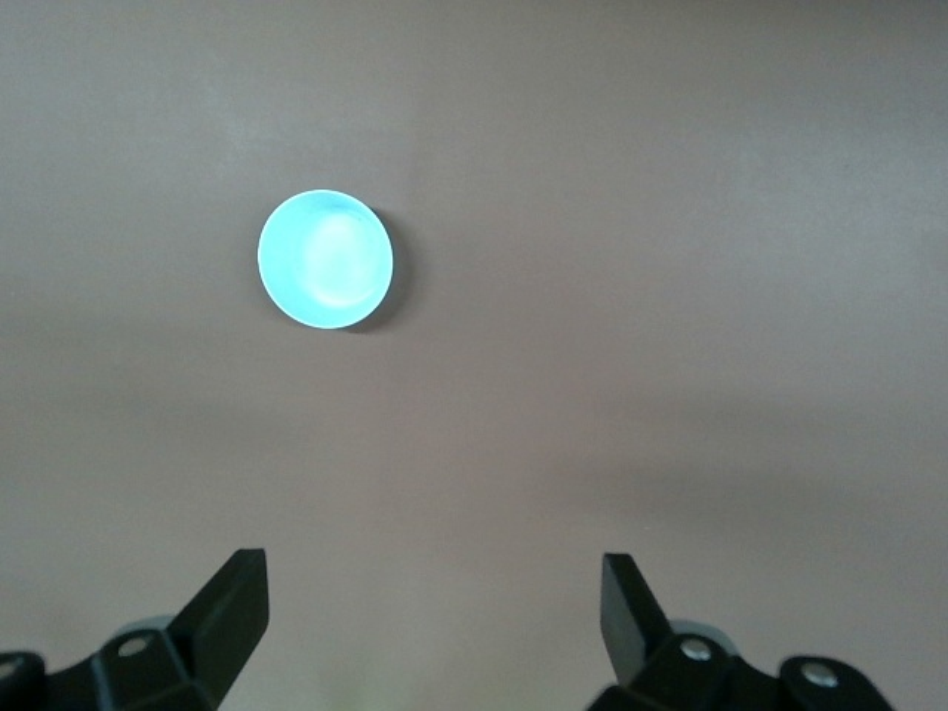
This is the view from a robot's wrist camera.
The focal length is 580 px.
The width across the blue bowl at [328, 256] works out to 4.7 inches.
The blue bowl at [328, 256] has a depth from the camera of 21.0 inches.
